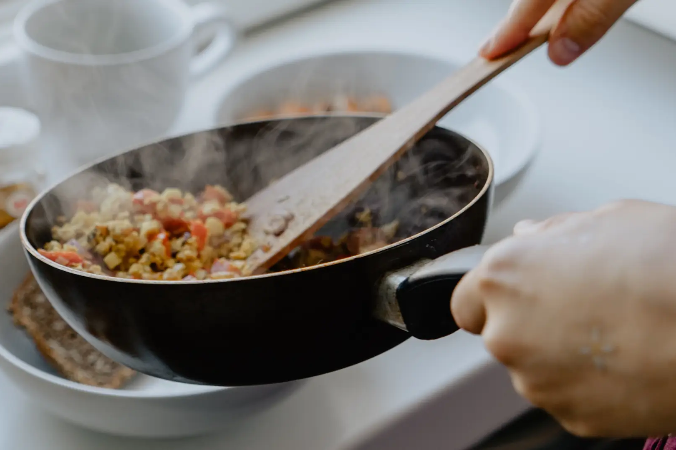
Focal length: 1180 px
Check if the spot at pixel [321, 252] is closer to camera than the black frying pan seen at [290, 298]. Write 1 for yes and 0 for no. 0
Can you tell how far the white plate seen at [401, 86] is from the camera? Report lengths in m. 0.854 metres.
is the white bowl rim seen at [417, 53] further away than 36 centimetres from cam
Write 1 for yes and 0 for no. 1
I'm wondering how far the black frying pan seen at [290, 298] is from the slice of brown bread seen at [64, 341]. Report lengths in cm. 18.5 centimetres.
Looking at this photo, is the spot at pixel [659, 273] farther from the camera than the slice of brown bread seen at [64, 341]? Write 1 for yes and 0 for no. 0
